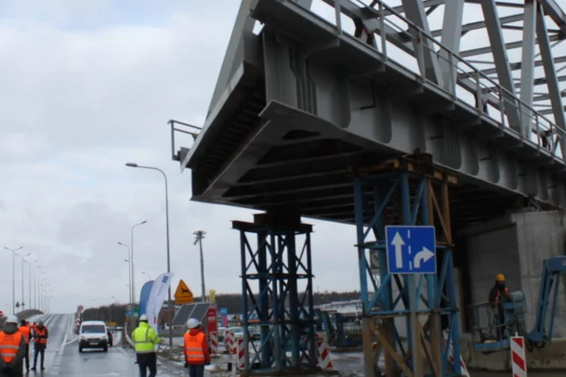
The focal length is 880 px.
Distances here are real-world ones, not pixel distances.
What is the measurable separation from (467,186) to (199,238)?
152 feet

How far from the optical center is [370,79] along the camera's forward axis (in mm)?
15842

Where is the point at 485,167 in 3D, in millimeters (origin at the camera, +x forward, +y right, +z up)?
(20624, 4745, 496)

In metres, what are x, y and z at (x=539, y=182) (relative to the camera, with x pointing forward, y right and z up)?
(24.27, 7.06, 0.17)

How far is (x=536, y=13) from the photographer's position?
31093 mm

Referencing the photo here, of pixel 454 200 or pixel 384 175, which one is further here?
pixel 454 200

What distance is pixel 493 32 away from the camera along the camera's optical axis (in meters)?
24.8

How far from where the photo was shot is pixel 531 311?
69.8 feet

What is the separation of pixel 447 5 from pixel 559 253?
658 centimetres

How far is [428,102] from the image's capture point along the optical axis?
17.3m

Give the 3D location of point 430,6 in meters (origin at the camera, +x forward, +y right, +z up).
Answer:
(32.24, 5.48, 6.76)

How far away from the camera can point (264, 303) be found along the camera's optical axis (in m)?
23.3

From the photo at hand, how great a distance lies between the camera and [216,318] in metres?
41.0

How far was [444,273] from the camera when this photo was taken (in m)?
17.9

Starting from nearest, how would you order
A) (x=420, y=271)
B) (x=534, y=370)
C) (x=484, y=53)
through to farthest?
1. (x=420, y=271)
2. (x=534, y=370)
3. (x=484, y=53)

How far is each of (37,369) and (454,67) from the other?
18.7 m

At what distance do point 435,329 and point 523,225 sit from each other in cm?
588

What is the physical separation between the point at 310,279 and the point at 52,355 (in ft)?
69.1

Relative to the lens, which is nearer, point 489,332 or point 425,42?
point 425,42

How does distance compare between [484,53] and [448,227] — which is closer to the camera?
[448,227]

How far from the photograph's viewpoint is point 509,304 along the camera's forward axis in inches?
759

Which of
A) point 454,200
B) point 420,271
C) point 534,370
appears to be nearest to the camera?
point 420,271

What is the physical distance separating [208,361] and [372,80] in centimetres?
603
